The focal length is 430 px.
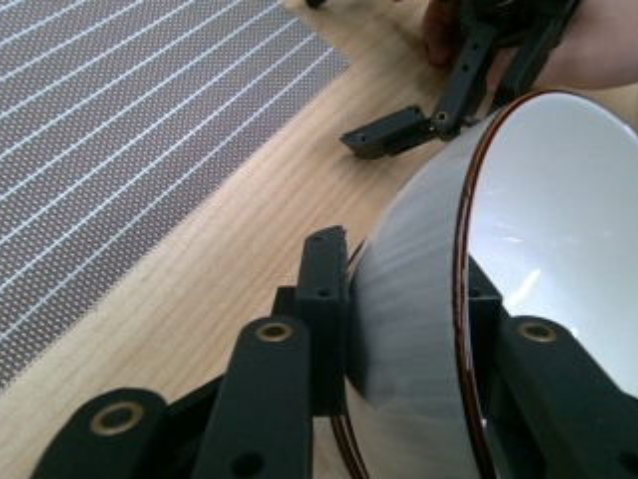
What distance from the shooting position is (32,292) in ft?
0.517

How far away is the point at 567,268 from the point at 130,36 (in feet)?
0.705

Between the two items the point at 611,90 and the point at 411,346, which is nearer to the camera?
the point at 411,346

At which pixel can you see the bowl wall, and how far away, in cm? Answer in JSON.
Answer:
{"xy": [579, 248], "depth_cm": 16.5}

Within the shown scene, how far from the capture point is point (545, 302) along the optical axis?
0.538 feet

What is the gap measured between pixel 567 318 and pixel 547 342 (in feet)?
0.379

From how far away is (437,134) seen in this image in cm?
18.9

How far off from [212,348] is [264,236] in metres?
0.051

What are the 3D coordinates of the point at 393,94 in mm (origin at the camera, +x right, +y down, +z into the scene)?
(42, -81, 241)

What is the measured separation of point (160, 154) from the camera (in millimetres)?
188

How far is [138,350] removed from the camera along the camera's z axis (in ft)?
0.532

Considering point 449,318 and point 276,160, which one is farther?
point 276,160

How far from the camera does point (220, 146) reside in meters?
0.198

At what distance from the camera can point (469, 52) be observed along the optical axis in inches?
7.21

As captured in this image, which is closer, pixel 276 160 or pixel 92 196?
pixel 92 196

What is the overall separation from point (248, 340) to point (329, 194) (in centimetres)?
14.4

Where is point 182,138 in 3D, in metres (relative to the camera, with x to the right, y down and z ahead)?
(-0.060, -0.044, 0.194)

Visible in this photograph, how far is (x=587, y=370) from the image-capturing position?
6.0 cm
